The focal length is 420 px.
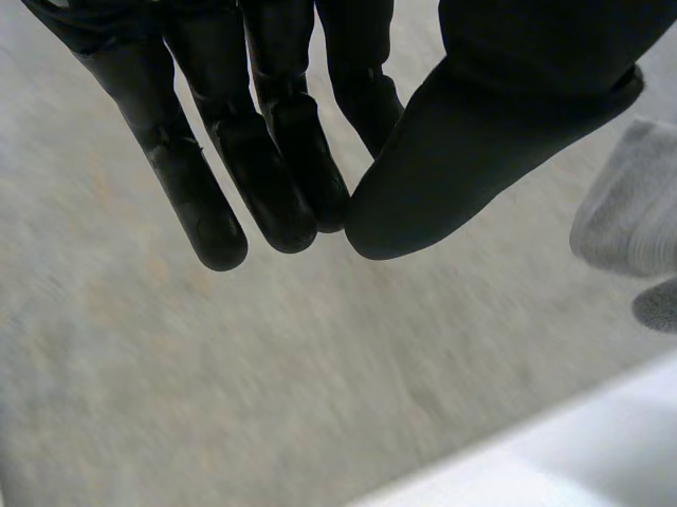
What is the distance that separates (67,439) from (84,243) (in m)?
0.284

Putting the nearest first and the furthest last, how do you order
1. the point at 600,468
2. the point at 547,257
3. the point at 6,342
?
the point at 600,468, the point at 6,342, the point at 547,257

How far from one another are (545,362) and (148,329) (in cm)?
65.5

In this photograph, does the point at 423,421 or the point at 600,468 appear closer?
the point at 600,468

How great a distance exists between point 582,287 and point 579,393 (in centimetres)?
18.7

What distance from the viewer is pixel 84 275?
2.039 feet

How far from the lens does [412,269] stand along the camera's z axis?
0.706m

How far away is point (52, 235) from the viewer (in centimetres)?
62.4

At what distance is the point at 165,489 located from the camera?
0.587 m

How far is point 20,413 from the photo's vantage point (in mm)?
577

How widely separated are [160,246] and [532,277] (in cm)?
63.5

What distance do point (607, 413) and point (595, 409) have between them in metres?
0.026

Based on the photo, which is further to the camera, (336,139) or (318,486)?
(336,139)

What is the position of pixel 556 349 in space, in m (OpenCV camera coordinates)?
(0.381, 0.162, 0.724)

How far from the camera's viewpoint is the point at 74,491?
57.0 centimetres

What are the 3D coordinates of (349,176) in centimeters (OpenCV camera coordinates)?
(1.7, -14.0, 72.4)

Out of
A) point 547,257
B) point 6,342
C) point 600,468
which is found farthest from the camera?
point 547,257

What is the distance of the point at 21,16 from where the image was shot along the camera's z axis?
0.671 meters

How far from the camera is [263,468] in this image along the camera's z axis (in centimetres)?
61.3

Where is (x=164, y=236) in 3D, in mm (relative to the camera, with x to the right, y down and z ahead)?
(-275, -33, 650)

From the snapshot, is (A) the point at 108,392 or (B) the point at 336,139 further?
(B) the point at 336,139

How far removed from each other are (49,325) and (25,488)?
0.718ft

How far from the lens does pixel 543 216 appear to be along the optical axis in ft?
2.513
